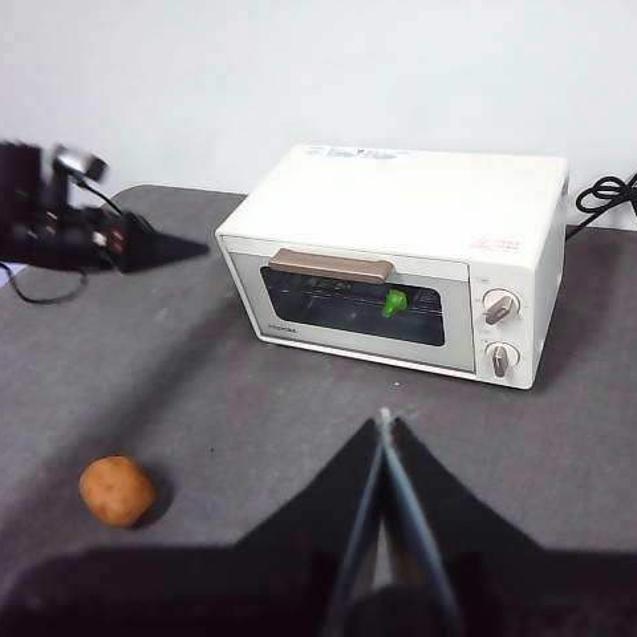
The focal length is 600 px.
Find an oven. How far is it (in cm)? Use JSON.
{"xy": [404, 251], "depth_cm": 60.0}
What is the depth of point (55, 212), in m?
0.57
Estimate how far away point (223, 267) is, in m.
0.97
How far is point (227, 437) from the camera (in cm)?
71.2
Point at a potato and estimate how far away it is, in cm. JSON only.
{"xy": [117, 487], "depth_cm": 61.7}
